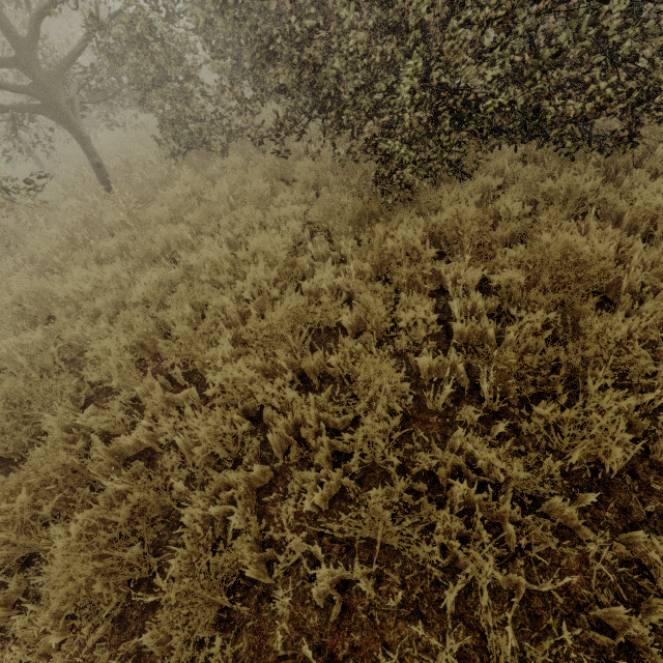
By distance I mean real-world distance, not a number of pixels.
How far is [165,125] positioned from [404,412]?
8.45m

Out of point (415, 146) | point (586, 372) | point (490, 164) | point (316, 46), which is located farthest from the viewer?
point (490, 164)

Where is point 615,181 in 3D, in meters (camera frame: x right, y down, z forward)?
(3.98, -2.10, 4.64)

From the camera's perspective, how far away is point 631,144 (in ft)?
13.8

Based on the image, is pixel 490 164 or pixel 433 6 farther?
pixel 490 164

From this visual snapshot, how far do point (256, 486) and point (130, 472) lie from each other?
3.34ft

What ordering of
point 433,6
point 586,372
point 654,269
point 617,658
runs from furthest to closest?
1. point 654,269
2. point 433,6
3. point 586,372
4. point 617,658

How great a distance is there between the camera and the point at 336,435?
3.01m

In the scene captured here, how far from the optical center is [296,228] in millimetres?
5219

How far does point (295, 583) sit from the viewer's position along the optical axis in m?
2.30

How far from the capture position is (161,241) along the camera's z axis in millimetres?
5332

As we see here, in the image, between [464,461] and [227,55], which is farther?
[227,55]

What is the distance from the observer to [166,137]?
7586 mm

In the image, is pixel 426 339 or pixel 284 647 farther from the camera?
pixel 426 339

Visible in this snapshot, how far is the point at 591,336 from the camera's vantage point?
264 centimetres

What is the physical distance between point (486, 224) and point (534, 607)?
3.98 m

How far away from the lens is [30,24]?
5.86m

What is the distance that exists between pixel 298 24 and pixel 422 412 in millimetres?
5480

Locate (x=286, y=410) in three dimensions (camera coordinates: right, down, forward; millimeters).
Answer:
(-428, 752, 3146)

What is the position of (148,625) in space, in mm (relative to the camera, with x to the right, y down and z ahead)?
(-1267, 2035, 2297)

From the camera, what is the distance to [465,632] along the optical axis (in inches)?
78.2

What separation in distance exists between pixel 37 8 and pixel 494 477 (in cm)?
967

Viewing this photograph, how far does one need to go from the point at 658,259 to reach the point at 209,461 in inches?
188
